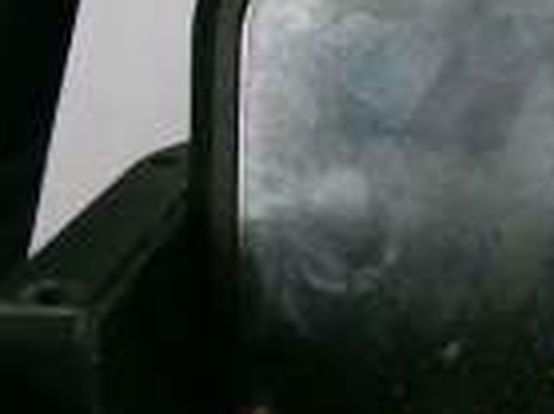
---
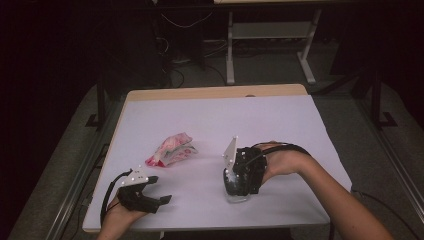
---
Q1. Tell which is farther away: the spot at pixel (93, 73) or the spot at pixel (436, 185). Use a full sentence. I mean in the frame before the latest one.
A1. In terms of distance to the camera, between the spot at pixel (93, 73) and the spot at pixel (436, 185) the larger belongs to the spot at pixel (93, 73).

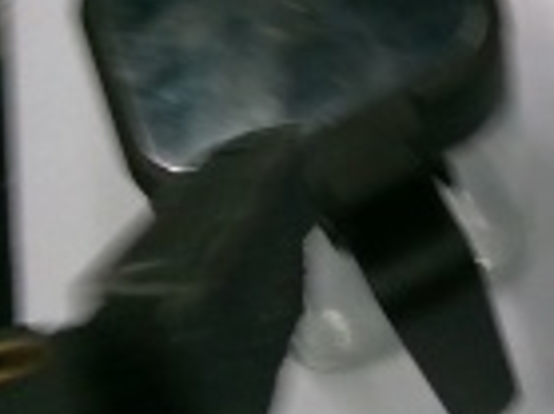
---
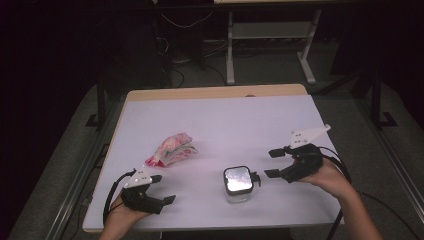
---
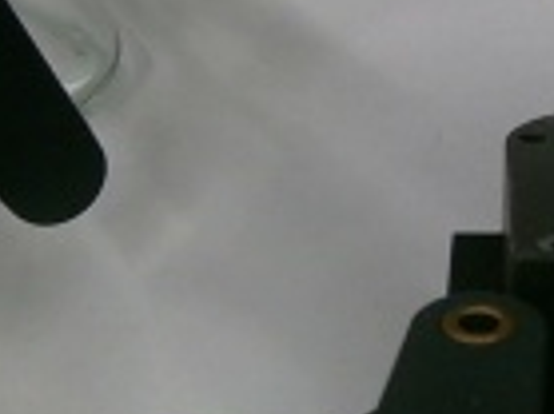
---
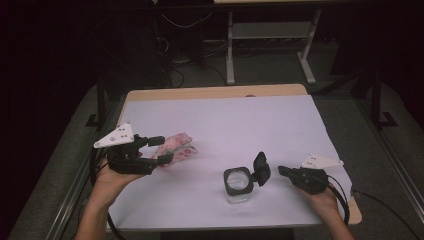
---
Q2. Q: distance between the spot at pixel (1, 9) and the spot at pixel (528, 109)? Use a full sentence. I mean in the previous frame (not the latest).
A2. The 3D distance between the spot at pixel (1, 9) and the spot at pixel (528, 109) comes to 0.088 m.

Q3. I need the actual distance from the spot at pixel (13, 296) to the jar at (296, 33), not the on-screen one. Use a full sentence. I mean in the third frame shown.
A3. The jar at (296, 33) lies at a distance from the spot at pixel (13, 296) of about 0.264 m.

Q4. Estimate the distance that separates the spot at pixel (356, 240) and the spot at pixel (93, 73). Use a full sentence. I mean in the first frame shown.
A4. The real-world distance between the spot at pixel (356, 240) and the spot at pixel (93, 73) is approximately 0.118 m.

